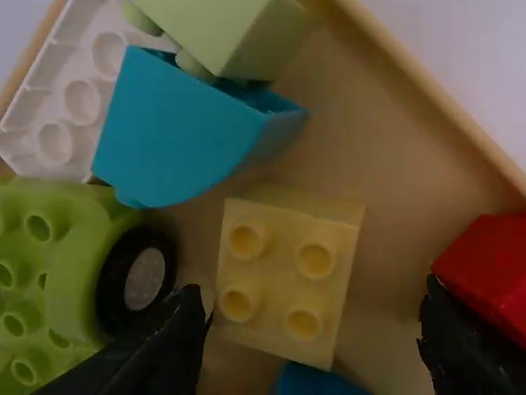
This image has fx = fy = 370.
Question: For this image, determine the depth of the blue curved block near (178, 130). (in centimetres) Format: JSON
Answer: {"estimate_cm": 7.4}

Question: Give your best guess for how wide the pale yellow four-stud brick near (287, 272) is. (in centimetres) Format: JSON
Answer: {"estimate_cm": 3.2}

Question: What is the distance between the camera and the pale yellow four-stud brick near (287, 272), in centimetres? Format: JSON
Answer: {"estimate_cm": 8.6}

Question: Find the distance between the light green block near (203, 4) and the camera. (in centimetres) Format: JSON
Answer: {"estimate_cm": 6.8}

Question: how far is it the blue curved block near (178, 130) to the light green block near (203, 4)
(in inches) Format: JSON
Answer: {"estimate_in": 1.0}

